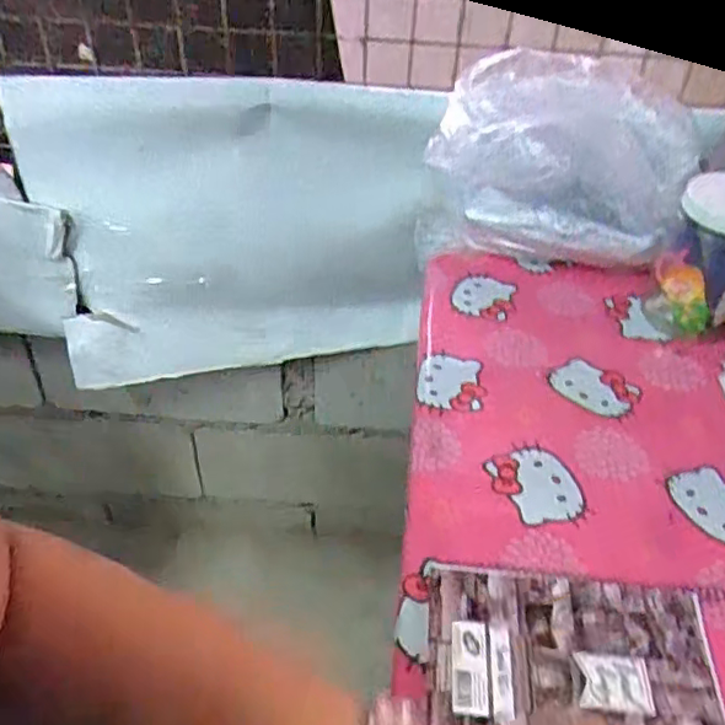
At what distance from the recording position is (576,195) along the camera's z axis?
751mm

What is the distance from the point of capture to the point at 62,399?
3.794ft

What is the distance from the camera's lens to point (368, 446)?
48.70 inches

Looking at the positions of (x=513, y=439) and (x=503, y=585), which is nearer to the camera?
(x=503, y=585)

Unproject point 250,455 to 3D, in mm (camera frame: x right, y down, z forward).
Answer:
(-204, 168, 1264)

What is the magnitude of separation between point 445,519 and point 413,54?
0.586 metres

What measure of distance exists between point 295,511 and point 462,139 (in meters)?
0.848

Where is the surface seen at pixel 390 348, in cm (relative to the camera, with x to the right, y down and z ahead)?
(4.3, -2.2, 107.3)

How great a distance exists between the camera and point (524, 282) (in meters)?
0.845

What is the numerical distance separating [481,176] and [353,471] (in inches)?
26.34

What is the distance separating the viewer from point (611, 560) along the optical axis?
1.824 ft

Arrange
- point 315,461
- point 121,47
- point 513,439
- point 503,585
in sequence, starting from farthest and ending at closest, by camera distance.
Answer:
point 315,461 → point 121,47 → point 513,439 → point 503,585

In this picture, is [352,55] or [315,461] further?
[315,461]

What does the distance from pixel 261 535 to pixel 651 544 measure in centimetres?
95.1

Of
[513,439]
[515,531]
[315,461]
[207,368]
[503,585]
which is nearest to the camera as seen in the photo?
[503,585]

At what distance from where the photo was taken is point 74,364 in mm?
1018

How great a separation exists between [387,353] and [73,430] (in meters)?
0.579

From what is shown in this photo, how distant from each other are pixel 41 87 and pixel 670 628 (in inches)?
35.30

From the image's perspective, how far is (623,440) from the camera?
0.651 m

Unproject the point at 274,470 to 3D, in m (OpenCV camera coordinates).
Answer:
(-0.163, 0.199, 1.289)

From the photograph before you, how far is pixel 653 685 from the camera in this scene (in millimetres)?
476

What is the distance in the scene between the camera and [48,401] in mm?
1159

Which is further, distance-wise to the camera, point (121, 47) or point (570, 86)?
point (121, 47)
